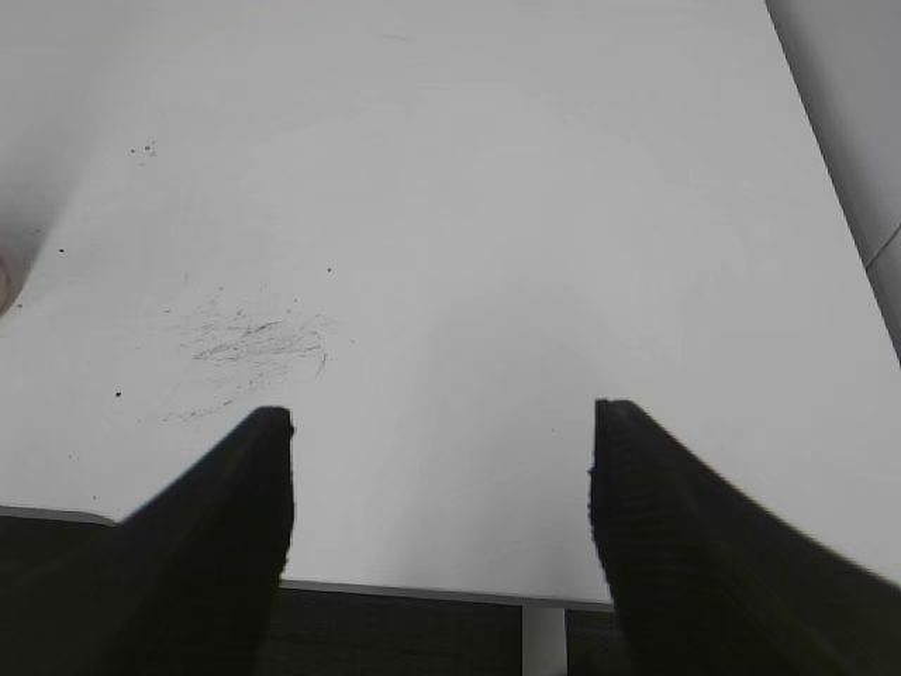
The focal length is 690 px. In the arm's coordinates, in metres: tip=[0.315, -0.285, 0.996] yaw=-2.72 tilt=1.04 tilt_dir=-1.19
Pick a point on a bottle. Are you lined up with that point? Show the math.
Bottle: at (4, 276)
Spot straight below the gripper: (397, 666)
Error right in the image ≈ -0.233 m
Error up in the image ≈ 0.203 m
Image right, in the arm's axes = (cos(yaw), sin(yaw)) = (cos(-2.72), sin(-2.72)) = (-0.912, -0.409)
Image up, in the arm's axes = (-sin(yaw), cos(yaw)) = (0.409, -0.912)
Move = error right · image right + error up · image up = -0.233 · (-0.912, -0.409) + 0.203 · (0.409, -0.912) = (0.296, -0.090) m
Goal = tip + move = (0.315, -0.285) + (0.296, -0.090) = (0.611, -0.375) m
Length of the move = √(0.296² + (-0.090)²) = 0.309 m
Lined up (within 0.02 m)? 0.309 ≥ 0.02, so no
